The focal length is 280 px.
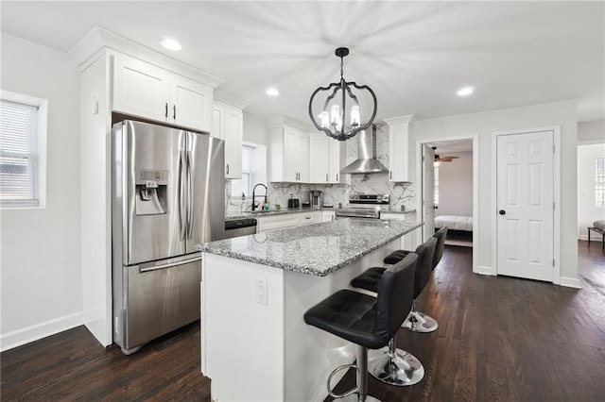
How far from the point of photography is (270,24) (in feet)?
6.76

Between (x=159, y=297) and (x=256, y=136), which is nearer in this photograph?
(x=159, y=297)

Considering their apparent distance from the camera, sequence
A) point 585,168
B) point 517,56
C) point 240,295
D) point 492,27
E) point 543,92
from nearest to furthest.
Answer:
1. point 240,295
2. point 492,27
3. point 517,56
4. point 543,92
5. point 585,168

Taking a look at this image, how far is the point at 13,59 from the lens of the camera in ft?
7.41

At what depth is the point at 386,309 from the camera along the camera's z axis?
124 cm

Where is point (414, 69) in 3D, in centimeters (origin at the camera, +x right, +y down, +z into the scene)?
(113, -133, 281)

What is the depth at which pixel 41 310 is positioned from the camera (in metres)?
2.43

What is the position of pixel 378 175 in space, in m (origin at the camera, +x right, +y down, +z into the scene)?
(1.42, -0.47, 5.19)

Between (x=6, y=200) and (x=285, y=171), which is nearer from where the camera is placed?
(x=6, y=200)

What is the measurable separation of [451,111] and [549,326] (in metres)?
3.04

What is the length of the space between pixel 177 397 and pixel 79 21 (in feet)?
8.91

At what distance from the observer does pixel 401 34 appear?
217 cm

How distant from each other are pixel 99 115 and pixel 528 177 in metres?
5.24

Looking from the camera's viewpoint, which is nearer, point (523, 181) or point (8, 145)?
point (8, 145)

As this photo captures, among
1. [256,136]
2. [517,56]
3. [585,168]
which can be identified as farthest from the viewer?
[585,168]

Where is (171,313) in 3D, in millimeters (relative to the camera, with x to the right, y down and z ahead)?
(-1143, 986, 2428)

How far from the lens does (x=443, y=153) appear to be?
26.8 ft

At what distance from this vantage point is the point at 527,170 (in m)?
4.00

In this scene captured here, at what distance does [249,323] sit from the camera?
1495 mm

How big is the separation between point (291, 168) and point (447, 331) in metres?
3.30

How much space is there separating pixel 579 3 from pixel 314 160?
12.6 feet

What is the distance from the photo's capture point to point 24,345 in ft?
7.51

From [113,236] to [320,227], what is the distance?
1.74 m
